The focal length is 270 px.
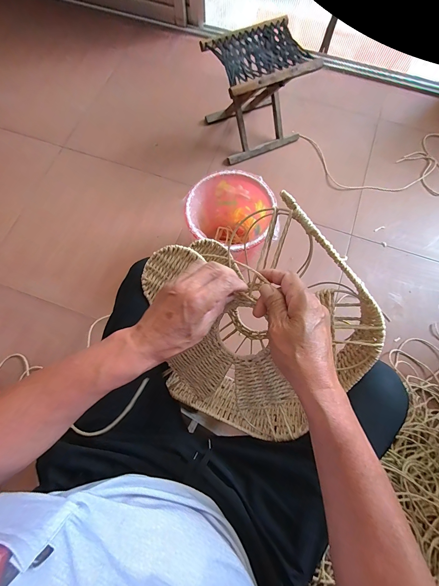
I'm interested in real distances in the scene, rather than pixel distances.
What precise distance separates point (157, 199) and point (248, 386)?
821 mm

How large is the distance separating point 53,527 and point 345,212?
43.94 inches

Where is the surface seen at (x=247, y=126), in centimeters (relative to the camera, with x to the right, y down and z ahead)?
(11.3, -66.0, 108.5)

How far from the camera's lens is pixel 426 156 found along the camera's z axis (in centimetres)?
107.1

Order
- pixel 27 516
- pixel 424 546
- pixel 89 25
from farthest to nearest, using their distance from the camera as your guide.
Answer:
pixel 89 25
pixel 424 546
pixel 27 516

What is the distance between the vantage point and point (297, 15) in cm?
119.5

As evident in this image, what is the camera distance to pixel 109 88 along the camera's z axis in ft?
3.71

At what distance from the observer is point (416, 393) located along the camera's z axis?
799 millimetres

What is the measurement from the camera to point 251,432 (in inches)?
17.46

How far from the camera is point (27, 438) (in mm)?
288

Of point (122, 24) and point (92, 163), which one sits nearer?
point (92, 163)

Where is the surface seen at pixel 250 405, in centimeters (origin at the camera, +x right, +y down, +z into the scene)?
(4.9, 17.7, 43.0)

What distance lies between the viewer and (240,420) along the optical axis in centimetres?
46.1

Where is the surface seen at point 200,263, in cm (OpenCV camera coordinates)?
(-2.4, -3.7, 34.8)

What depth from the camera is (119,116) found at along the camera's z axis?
109.2 cm

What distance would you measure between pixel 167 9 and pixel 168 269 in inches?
59.42

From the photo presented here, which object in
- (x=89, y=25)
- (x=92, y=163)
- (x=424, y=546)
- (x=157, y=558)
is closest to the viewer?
(x=157, y=558)

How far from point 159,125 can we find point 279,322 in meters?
1.13

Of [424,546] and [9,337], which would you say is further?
[9,337]

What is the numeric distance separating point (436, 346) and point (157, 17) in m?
1.80

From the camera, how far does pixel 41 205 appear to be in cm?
101.5

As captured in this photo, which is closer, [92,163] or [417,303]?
[417,303]

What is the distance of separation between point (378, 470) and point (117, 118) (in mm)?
1322
